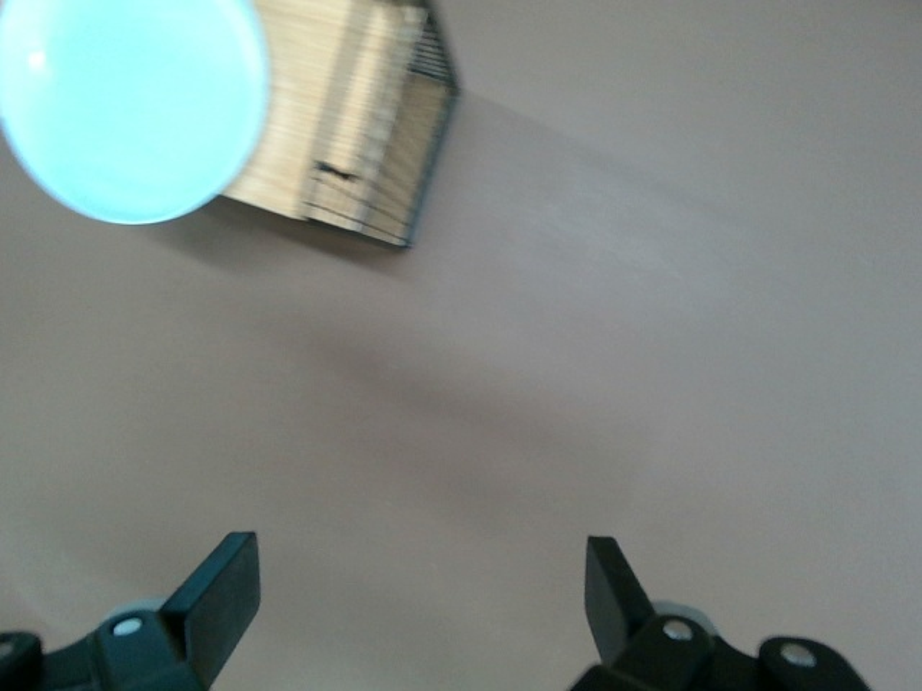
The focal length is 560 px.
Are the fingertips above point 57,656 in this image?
Yes.
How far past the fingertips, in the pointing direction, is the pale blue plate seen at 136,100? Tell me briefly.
About 23.1 cm along the axis.
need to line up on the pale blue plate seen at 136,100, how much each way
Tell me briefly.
It needs 20.6 cm to the left and 20.0 cm up.
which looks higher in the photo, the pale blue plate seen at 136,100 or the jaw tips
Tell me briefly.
The pale blue plate seen at 136,100 is higher in the photo.
